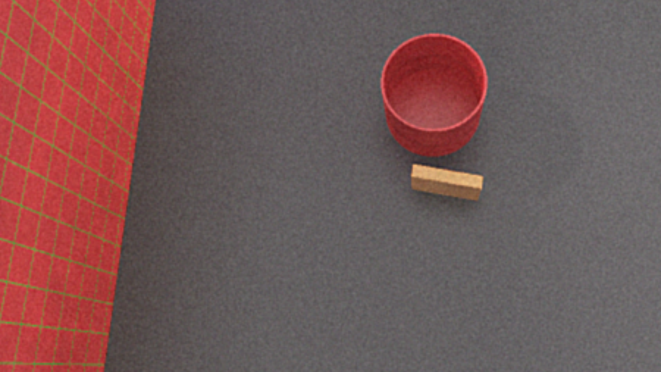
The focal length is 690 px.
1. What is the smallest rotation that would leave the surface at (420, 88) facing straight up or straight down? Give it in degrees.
0 deg
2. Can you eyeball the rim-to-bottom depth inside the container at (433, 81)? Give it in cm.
8.9 centimeters
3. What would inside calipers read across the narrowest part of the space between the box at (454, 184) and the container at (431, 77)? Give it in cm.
2.9 centimeters
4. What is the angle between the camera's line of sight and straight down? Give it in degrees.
16 deg
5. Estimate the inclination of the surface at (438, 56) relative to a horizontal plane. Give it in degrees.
90 deg
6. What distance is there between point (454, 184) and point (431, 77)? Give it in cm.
15.8 centimeters
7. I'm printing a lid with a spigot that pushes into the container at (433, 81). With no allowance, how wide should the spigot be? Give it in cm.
10.8 centimeters
